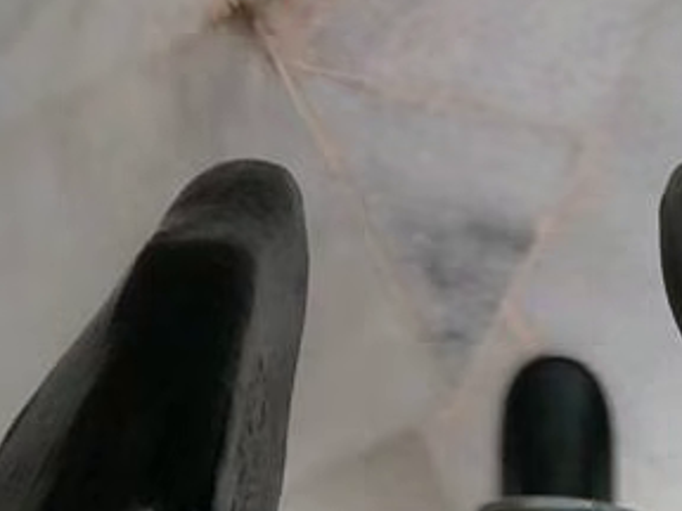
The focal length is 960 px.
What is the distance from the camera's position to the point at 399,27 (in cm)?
67.0

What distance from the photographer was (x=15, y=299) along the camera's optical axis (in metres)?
0.723

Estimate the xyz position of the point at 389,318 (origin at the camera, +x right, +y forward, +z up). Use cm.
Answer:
(3.3, 66.0, -4.2)

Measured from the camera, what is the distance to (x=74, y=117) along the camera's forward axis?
2.367 feet

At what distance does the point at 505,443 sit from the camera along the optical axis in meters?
0.642

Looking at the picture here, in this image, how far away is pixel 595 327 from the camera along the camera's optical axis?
2.082 feet

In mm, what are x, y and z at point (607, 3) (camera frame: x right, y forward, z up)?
(185, 644, 174)

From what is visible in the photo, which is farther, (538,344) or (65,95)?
(65,95)

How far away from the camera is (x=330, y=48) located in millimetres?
679

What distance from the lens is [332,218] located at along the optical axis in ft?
2.205

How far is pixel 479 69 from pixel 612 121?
98 mm

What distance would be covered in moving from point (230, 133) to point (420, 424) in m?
0.243

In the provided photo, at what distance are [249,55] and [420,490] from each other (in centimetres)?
32.6

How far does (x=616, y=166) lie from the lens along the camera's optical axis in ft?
2.092

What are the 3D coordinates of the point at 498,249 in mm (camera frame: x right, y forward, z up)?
(107, 649, 4)

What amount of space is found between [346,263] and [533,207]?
5.28 inches

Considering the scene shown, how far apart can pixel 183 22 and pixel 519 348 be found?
0.340m

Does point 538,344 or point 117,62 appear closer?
point 538,344

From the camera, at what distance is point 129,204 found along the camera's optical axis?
703mm

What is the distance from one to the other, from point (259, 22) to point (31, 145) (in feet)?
0.656
